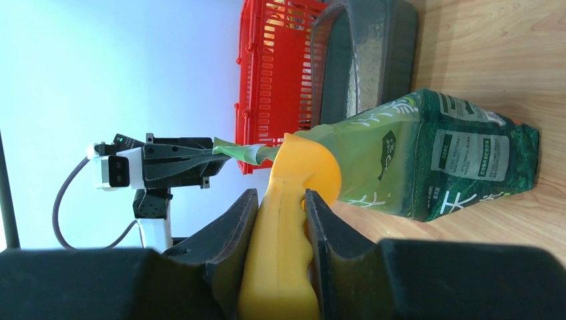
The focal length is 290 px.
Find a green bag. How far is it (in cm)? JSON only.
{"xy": [435, 156], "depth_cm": 27.4}
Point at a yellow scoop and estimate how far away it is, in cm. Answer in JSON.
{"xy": [277, 297], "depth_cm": 7.8}
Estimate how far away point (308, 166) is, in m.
0.178
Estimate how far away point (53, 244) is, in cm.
95.5
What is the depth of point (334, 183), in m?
0.185
